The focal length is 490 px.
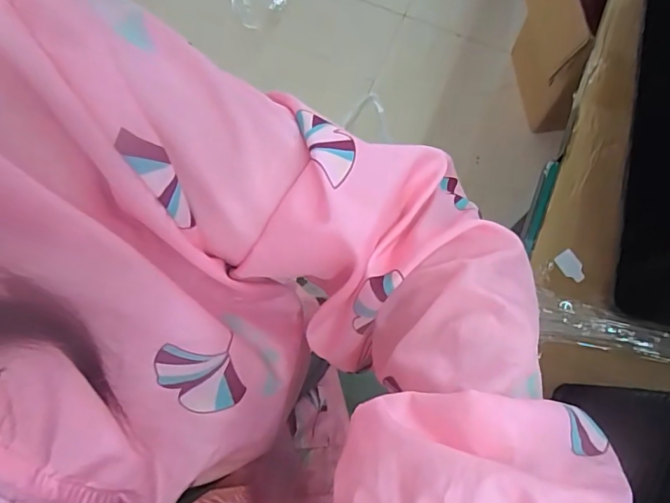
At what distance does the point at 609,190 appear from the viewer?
422mm

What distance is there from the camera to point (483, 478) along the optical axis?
12.8cm

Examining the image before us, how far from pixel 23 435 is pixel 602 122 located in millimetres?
491

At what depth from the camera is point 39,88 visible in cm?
15.0

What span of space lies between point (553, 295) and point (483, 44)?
1165mm

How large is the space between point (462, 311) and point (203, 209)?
0.11m

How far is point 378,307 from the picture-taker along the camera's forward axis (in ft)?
0.70

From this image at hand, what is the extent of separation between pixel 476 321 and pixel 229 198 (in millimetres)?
107

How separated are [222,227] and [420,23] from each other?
1.44m

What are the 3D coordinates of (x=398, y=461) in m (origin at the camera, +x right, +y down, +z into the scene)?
(0.019, 0.062, 0.143)

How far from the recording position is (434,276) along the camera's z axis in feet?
0.67

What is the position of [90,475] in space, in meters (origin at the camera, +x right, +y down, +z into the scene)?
(-0.090, 0.083, 0.188)

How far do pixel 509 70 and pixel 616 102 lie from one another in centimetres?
95.9

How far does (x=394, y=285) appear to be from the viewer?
207 millimetres

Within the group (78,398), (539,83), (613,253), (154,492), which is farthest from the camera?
(539,83)

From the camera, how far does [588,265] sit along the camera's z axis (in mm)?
406

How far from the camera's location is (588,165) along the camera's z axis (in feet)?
1.41

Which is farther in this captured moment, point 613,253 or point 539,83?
point 539,83

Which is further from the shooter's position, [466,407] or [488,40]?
[488,40]

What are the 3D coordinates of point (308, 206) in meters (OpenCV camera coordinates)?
(-0.010, -0.017, 0.190)

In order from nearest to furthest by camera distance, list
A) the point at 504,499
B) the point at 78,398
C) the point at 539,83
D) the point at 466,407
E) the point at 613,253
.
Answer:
the point at 504,499 < the point at 466,407 < the point at 78,398 < the point at 613,253 < the point at 539,83

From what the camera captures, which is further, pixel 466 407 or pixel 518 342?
pixel 518 342

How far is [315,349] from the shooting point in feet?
0.82
